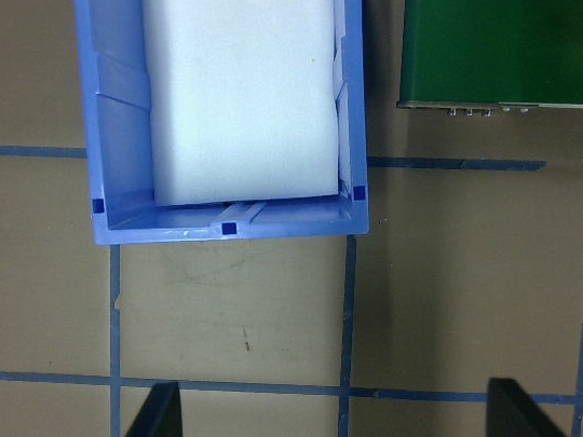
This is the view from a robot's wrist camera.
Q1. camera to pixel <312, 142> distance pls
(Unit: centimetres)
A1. 46 cm.

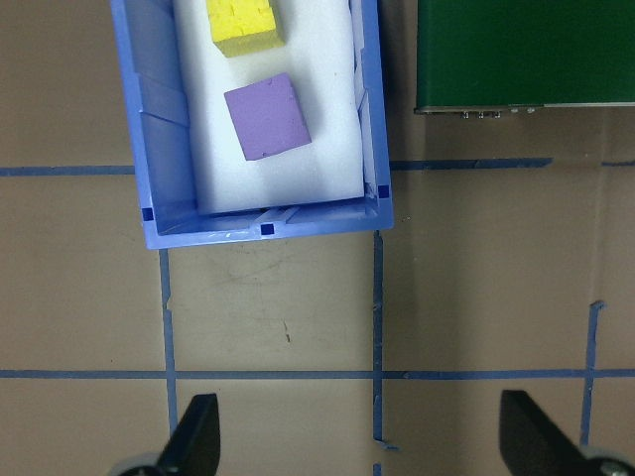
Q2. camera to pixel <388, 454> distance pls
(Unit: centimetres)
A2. 55 cm.

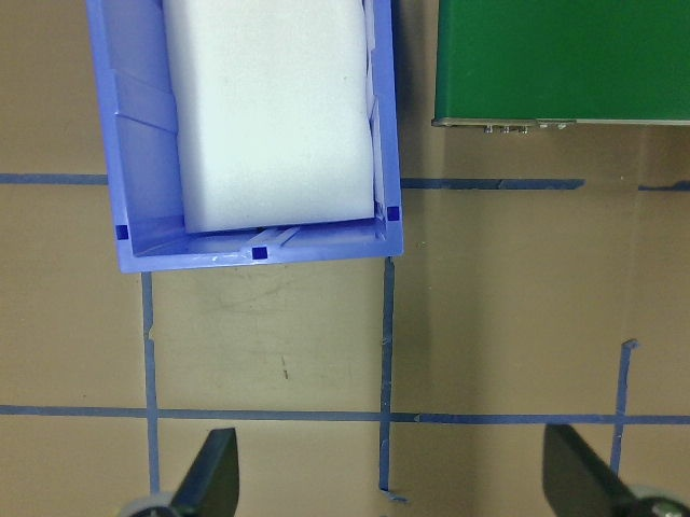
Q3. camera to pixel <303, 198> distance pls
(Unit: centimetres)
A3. 45 cm.

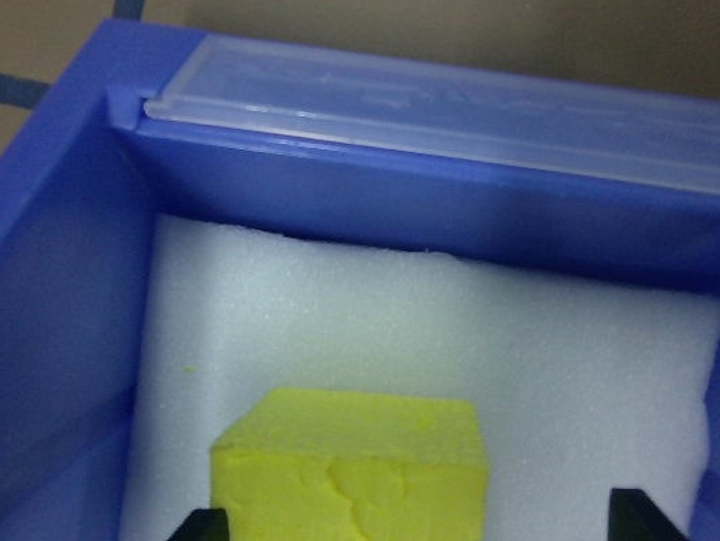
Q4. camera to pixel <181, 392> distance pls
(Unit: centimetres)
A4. 19 cm.

